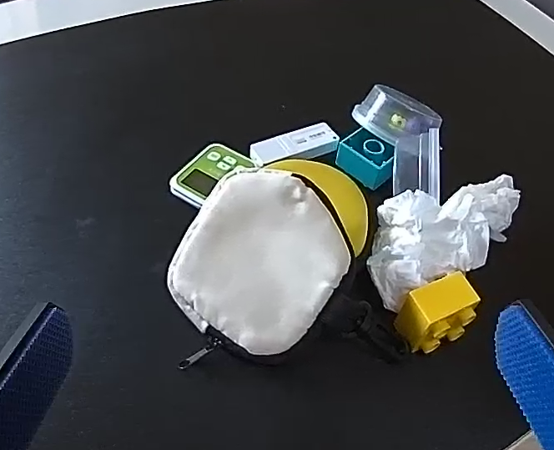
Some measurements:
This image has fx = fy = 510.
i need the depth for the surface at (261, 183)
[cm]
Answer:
The distance between the lens and the surface at (261, 183) is 23.8cm.
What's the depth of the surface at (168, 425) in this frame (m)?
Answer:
Relative to the camera, the surface at (168, 425) sits at a depth of 0.213m.
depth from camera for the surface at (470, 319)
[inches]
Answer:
From the lens, the surface at (470, 319) is about 9.1in away.
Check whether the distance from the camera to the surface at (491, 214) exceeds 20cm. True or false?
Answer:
True.
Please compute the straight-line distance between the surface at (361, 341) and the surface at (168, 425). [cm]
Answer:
Measured in 3D, the distance from the surface at (361, 341) to the surface at (168, 425) is 10.0cm.
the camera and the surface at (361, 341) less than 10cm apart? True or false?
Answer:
False.
